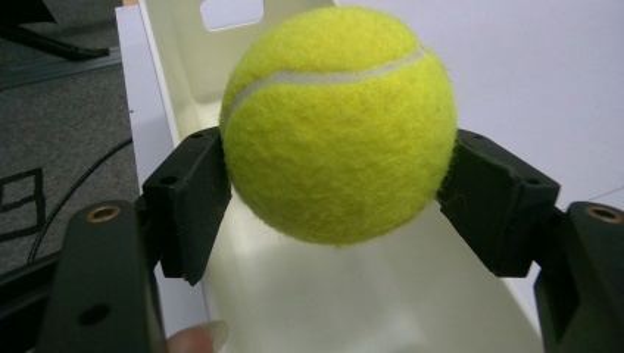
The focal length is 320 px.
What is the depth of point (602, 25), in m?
0.320
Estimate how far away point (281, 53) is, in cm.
6.3
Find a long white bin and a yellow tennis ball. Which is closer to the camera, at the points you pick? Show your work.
Long white bin: at (383, 293), depth ≈ 18.5 cm
Yellow tennis ball: at (339, 125), depth ≈ 5.9 cm
Depths: 5.9 < 18.5
Answer: yellow tennis ball
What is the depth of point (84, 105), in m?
1.067
